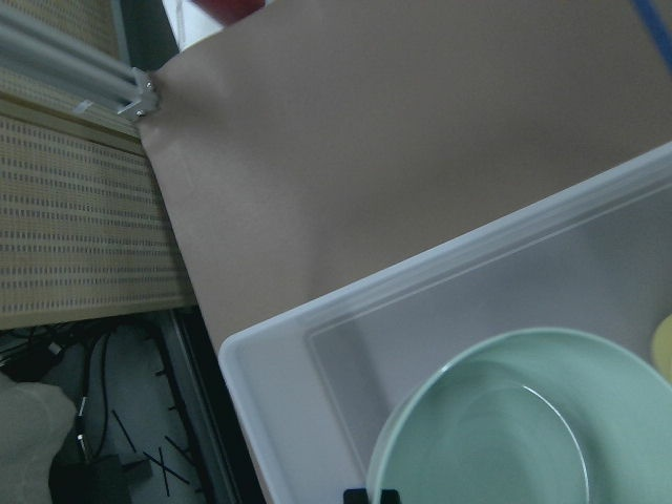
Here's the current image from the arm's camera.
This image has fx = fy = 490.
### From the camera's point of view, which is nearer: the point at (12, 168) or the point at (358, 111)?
The point at (358, 111).

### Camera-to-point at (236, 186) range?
41.7 centimeters.

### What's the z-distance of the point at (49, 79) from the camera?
35.5 centimeters.

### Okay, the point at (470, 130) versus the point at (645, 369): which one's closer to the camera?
The point at (645, 369).

